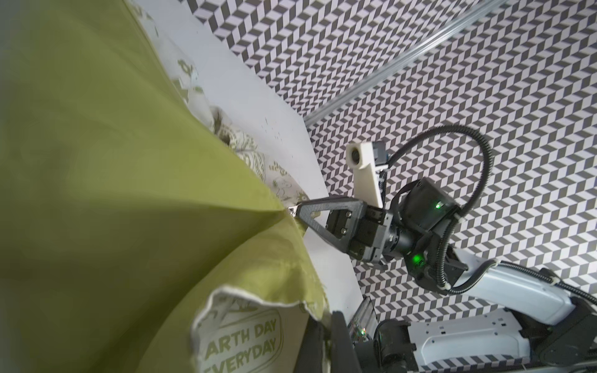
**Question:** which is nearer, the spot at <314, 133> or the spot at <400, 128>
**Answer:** spot at <400, 128>

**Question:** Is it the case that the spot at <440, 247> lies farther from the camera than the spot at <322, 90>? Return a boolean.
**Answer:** false

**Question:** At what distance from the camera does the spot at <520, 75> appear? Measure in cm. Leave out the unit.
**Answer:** 64

